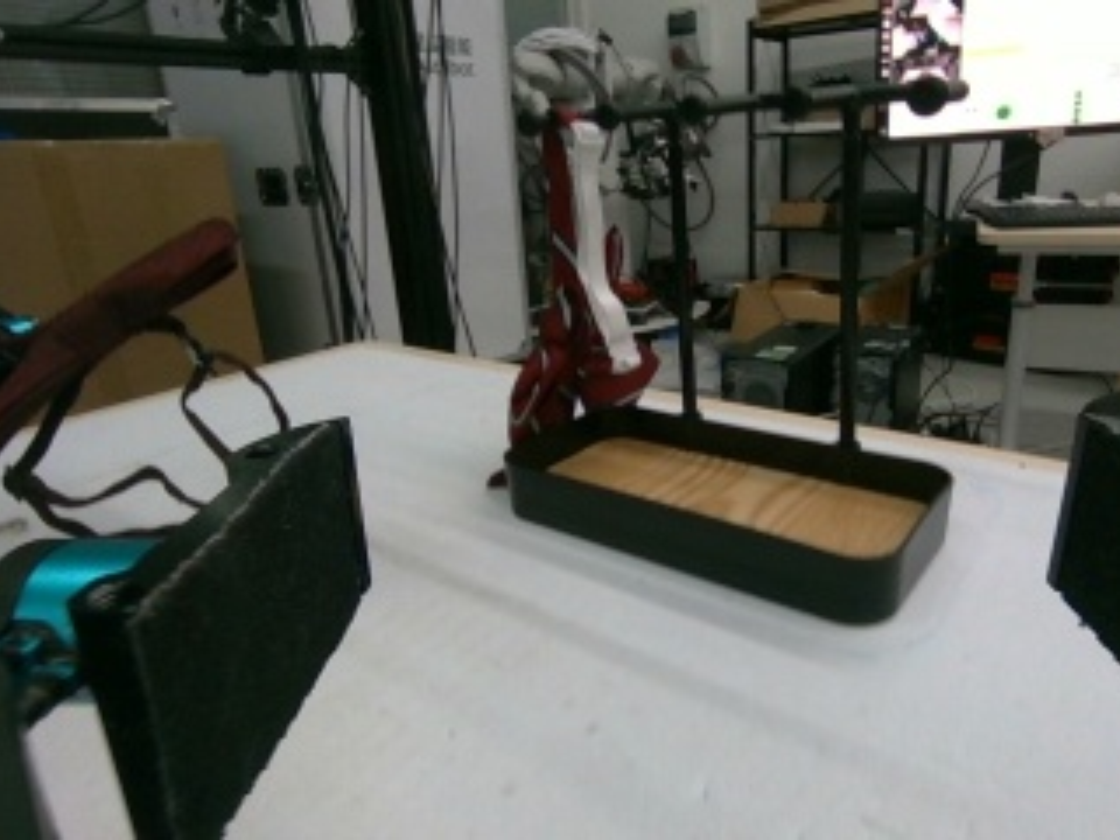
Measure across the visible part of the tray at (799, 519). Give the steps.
True size ≈ 19.5 cm
Edge pixels: (504, 464), (932, 552)
Apparent size = √((932 - 504)² + (552 - 464)²) = 437 px
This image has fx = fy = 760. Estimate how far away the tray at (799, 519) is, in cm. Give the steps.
Depth = focal length · true size / apparent size = 760 · 19.5 / 437 = 33.9 cm
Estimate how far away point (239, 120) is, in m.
2.248
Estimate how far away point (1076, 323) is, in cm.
163.5
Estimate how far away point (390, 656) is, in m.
0.280
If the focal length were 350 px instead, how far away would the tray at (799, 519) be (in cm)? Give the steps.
Depth = focal length · true size / apparent size = 350 · 19.5 / 437 = 15.6 cm
